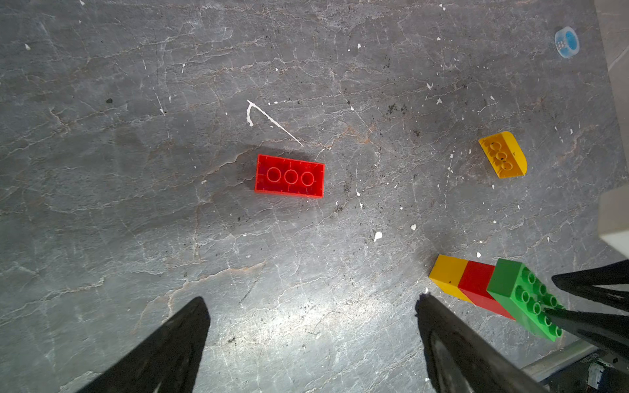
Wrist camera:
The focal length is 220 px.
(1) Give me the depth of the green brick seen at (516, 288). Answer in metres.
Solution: 0.180
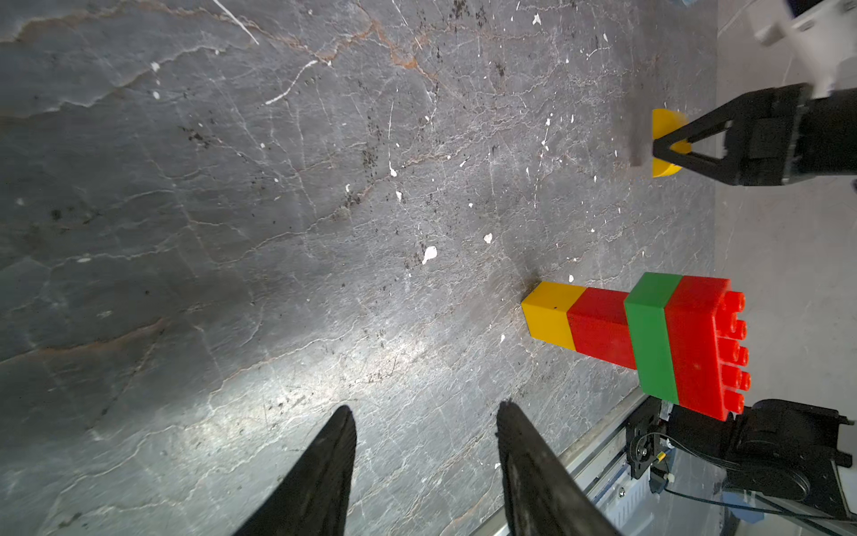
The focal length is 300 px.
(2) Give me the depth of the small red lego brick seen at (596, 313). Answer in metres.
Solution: 0.192
